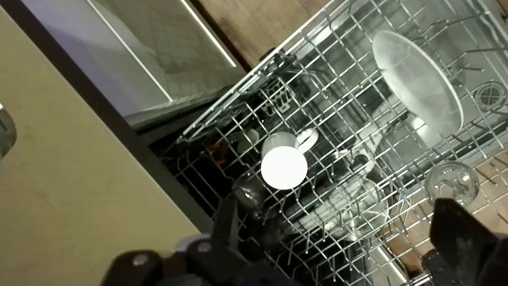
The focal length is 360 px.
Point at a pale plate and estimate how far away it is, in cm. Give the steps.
Pixel: (416, 80)
Opposite edges: (375, 34), (460, 129)
Size in pixels = √((460 - 375)² + (129 - 34)²) = 127 px
Physical size ≈ 19.4 cm
Distance from the camera = focal length × physical size / size in pixels = 360 × 19.4 / 127 = 55.0 cm
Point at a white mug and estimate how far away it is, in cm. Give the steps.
Pixel: (283, 165)
Opposite edges: (275, 188), (293, 134)
Size in pixels = √((293 - 275)² + (188 - 134)²) = 57 px
Physical size ≈ 10.6 cm
Distance from the camera = focal length × physical size / size in pixels = 360 × 10.6 / 57 = 66.9 cm
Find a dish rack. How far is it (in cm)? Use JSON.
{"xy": [329, 117], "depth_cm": 71.2}
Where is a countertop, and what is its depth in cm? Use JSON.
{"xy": [75, 172], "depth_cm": 45.5}
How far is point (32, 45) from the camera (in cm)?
40.6
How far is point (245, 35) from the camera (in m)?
1.27
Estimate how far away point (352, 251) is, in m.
0.80
